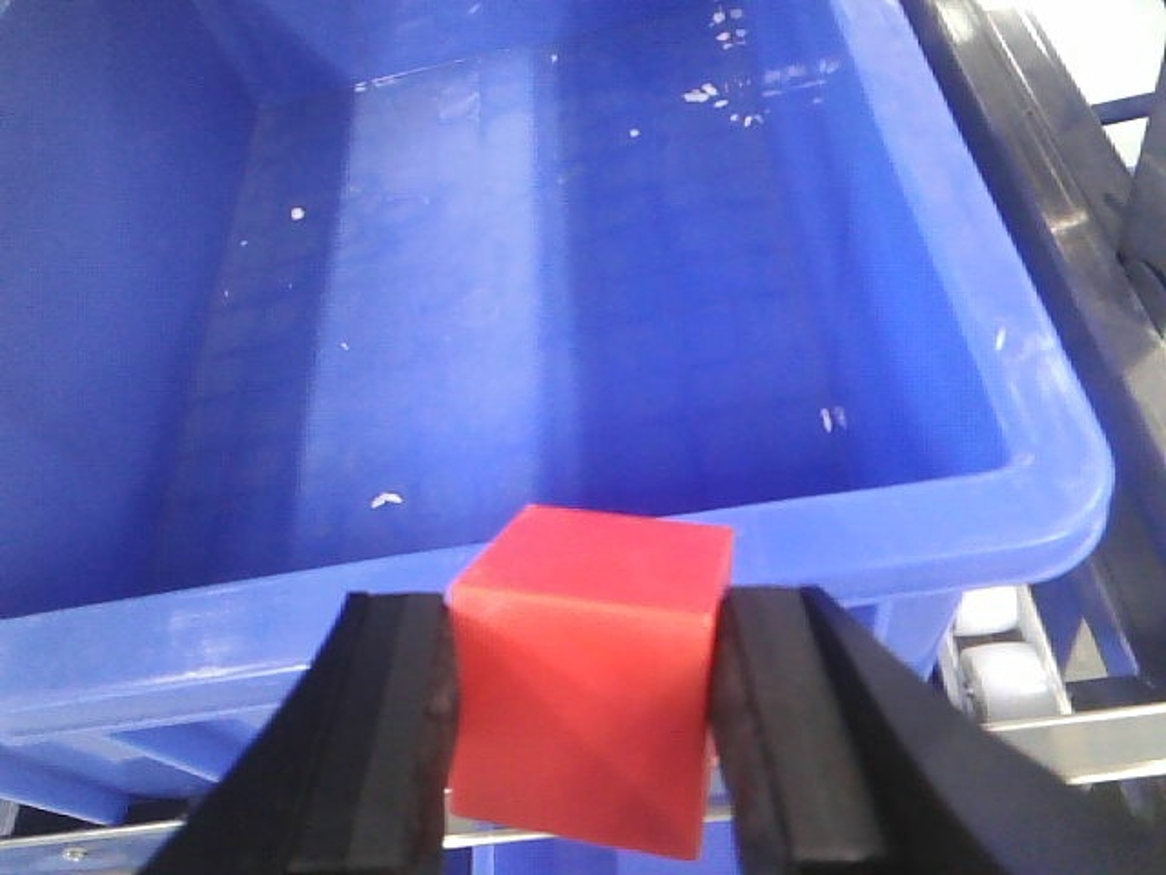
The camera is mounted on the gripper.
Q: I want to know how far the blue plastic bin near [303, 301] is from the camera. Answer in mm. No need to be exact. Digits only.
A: 483
